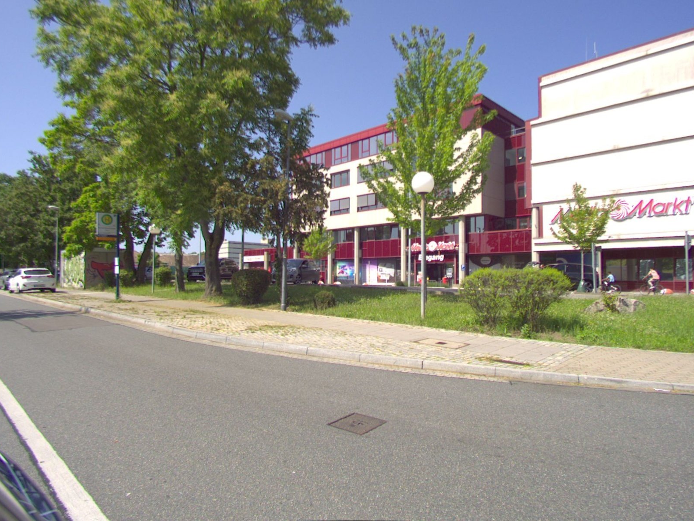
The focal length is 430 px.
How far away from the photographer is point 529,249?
1552 inches

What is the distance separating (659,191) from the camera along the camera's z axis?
31673mm

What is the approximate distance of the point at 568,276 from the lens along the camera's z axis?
8351mm

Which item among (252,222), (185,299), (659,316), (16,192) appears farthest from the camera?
(16,192)

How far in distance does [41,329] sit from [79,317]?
2.91 m

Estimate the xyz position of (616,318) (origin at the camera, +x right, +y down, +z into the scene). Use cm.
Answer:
(557, 116, 882)

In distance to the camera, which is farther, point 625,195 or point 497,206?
point 497,206

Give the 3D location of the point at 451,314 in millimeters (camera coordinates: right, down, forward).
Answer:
(2628, 1318, 10790)

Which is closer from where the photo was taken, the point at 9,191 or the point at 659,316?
the point at 659,316

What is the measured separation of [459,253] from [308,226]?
31.9 metres

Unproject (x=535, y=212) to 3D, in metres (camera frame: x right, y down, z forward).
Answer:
(16.86, -4.11, 38.33)

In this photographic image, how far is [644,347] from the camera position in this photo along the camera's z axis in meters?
7.24

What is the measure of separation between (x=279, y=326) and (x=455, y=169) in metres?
6.43

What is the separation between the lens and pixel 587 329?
8.42m

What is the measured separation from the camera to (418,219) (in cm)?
1194

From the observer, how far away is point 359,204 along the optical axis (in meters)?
53.3

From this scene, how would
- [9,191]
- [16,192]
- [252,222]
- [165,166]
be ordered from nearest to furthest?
[252,222] → [165,166] → [16,192] → [9,191]

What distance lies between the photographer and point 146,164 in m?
14.8

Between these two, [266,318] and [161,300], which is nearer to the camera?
[266,318]

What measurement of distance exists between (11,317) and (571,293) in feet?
51.5

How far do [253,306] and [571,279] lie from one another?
10.4 meters

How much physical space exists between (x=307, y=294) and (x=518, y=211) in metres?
33.7

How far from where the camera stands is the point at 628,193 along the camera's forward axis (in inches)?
1302
